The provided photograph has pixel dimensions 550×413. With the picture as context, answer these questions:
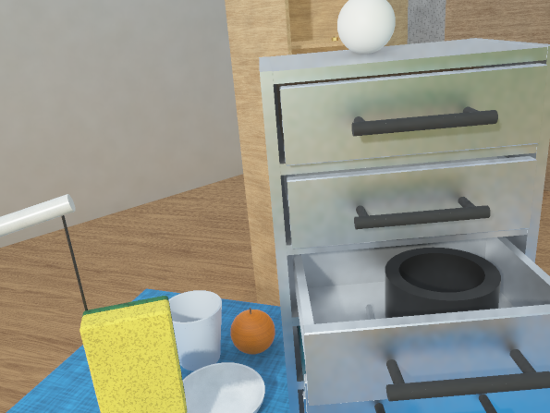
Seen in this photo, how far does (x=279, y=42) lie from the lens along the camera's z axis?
4.549 feet

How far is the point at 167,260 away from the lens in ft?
8.40

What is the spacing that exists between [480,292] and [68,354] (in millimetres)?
1798

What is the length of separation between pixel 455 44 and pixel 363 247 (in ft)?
0.77

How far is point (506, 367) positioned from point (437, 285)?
14.0 cm

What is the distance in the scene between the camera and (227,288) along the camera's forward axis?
2235 millimetres

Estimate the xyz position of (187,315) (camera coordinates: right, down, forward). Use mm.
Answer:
(-131, 163, 738)

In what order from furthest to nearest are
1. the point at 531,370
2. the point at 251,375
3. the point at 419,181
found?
the point at 251,375 > the point at 419,181 > the point at 531,370

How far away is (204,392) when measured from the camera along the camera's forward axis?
2.124 feet

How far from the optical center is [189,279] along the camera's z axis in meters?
2.35

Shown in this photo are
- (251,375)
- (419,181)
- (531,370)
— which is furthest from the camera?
(251,375)

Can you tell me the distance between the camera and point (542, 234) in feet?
8.19

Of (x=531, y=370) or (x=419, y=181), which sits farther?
(x=419, y=181)

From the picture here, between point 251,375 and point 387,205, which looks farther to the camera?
point 251,375

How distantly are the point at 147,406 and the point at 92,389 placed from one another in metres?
0.33

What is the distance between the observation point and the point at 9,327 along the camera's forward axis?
6.809 feet

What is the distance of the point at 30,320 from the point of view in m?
2.12

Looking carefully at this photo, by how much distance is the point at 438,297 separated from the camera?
42.2cm

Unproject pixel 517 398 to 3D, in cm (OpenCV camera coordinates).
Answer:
(21.6, 17.1, 44.3)

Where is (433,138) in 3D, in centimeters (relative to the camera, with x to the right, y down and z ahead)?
(13.6, -5.9, 42.9)

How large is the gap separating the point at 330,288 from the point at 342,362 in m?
0.17

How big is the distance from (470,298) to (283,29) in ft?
3.64
